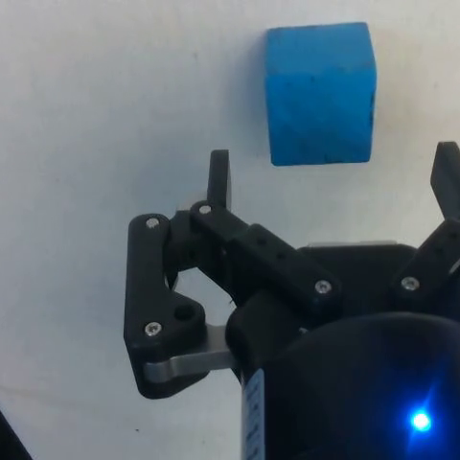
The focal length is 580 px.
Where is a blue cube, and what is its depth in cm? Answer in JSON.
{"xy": [319, 66], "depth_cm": 25.7}
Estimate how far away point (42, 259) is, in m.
0.413
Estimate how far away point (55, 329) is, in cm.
46.6
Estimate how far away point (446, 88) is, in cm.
31.2
